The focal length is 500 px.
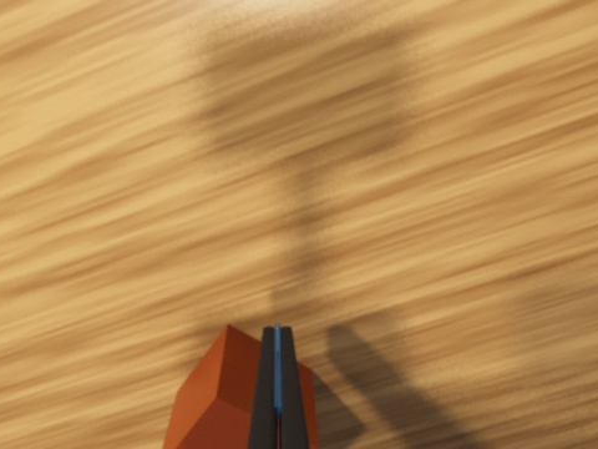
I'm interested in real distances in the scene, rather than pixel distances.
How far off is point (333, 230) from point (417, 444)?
123 mm

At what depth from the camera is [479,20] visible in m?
0.17

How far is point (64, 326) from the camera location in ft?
0.69

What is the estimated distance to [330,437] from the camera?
0.24 m

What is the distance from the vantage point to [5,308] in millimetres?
206

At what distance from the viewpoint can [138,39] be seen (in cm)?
16.6

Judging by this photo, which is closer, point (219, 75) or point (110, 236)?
point (219, 75)

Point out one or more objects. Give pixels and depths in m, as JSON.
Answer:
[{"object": "block", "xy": [227, 397], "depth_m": 0.175}]

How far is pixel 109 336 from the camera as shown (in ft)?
0.70

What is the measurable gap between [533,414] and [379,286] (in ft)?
0.35

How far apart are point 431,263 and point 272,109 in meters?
0.09

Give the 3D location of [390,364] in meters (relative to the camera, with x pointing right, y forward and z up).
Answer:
(0.041, 0.224, -0.063)

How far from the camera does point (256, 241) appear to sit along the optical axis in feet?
0.65

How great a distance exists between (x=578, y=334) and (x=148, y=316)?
186mm

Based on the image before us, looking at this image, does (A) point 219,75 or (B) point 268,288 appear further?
(B) point 268,288

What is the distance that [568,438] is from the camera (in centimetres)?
24.6

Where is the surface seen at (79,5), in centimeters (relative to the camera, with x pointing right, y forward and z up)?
(-7.2, 16.2, 7.2)
